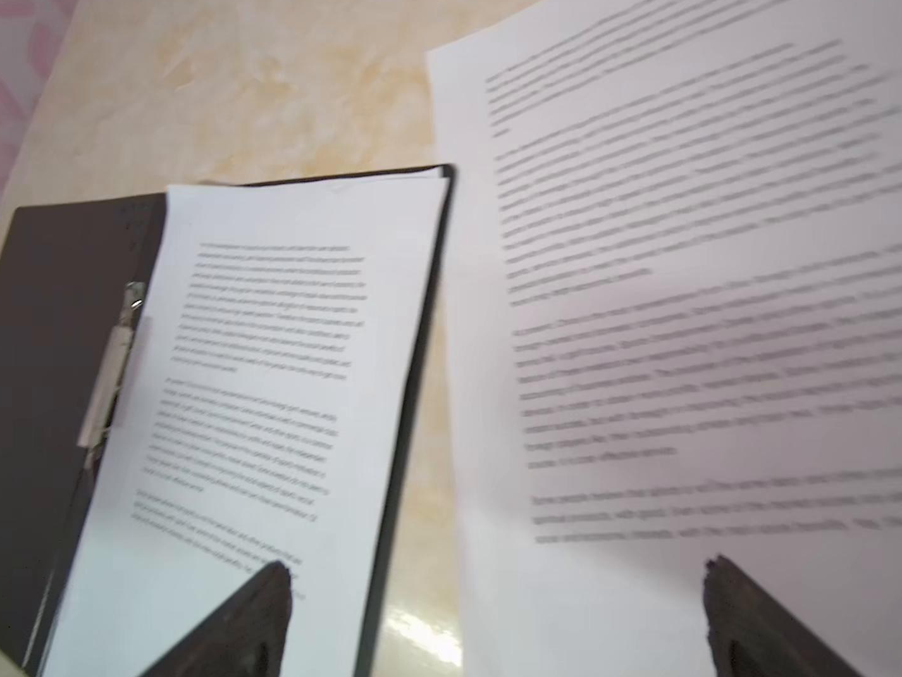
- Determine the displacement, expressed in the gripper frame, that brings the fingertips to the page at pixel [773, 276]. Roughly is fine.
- Right: 4 in / up: 2 in / forward: 3 in
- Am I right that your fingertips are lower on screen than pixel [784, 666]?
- No
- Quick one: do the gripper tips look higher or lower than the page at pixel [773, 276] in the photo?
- Lower
